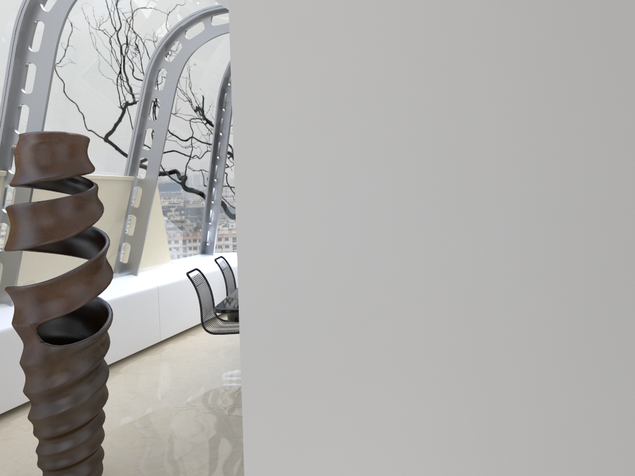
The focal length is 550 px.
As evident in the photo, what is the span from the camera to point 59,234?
8.42ft

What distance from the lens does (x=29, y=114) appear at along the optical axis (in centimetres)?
394

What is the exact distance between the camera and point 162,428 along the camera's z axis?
3592 mm

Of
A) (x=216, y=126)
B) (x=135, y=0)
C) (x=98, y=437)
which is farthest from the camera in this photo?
(x=216, y=126)

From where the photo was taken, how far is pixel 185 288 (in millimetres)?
6046

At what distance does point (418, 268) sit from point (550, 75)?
0.34 ft

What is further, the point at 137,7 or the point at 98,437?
the point at 137,7

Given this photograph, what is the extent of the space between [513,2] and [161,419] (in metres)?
3.91

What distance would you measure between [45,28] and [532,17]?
4.34m

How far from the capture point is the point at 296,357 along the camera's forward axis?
283 millimetres

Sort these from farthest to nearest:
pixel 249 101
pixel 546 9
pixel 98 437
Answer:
pixel 98 437
pixel 249 101
pixel 546 9

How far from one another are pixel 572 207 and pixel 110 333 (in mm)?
5062

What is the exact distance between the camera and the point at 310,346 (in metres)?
0.28

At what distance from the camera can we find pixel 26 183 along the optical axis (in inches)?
101

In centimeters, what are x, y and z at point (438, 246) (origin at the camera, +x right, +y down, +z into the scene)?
(6, 0, 26)

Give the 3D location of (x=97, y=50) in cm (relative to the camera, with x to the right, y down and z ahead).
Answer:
(-185, -158, 462)

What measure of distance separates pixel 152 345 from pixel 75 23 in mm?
3096

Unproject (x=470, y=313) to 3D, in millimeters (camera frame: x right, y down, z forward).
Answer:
(72, 35, 259)

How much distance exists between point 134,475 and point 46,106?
2583 mm

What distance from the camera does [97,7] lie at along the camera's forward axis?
14.2ft

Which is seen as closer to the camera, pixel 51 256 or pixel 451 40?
pixel 451 40

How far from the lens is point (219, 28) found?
5.13 m

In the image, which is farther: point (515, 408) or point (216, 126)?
point (216, 126)
